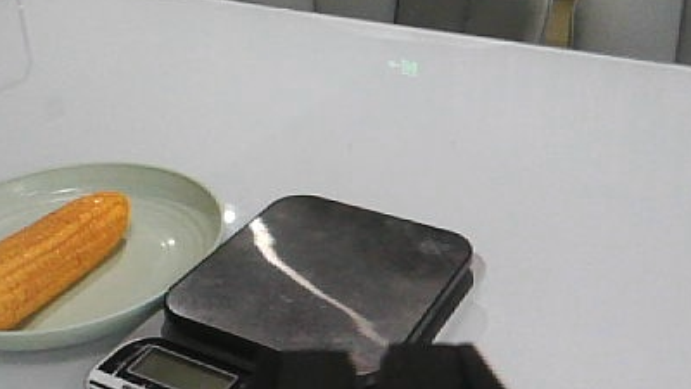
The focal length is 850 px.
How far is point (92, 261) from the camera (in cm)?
52.6
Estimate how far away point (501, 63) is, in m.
0.872
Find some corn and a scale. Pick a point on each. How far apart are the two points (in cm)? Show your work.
Corn: at (31, 267), depth ≈ 48.6 cm
Scale: at (327, 275), depth ≈ 47.3 cm
Difference across the image ≈ 16.8 cm
Depth difference = 48.6 - 47.3 = 1.3 cm
Distance = √(difference across the image² + depth difference²) = √(16.8² + 1.3²) = 16.9 cm
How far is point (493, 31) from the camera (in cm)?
115.6
